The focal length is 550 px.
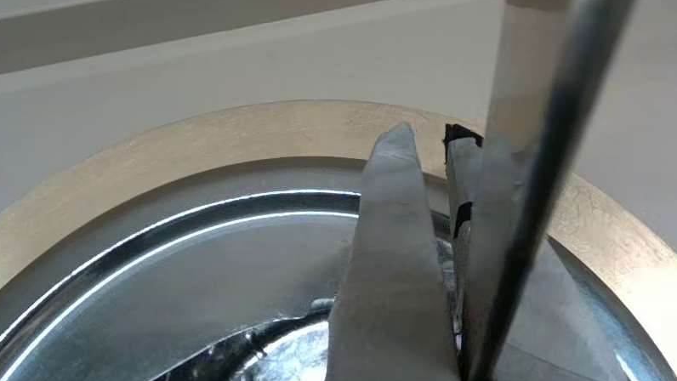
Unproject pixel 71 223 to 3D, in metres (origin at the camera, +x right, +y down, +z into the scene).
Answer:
(-0.085, 0.010, 0.187)

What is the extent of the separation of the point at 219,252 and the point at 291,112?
5.5 centimetres

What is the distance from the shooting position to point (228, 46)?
0.216 metres

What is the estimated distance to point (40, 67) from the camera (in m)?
0.218

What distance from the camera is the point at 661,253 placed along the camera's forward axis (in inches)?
6.80

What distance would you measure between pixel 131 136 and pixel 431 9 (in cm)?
12.5

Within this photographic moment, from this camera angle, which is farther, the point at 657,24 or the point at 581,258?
the point at 657,24

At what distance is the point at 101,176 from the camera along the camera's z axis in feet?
0.631

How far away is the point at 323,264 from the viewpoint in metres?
0.180

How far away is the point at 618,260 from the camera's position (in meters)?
0.171

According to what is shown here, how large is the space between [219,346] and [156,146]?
0.235ft

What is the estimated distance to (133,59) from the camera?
0.217 m

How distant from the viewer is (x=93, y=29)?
0.207 metres

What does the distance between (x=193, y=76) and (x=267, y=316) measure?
0.096 metres

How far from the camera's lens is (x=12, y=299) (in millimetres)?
179

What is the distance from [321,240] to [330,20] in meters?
0.091

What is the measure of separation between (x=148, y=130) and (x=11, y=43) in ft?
0.199

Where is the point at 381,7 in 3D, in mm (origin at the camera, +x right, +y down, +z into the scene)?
(18, -74, 219)

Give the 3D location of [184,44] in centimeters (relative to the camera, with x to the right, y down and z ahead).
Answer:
(-5.9, -5.7, 21.8)
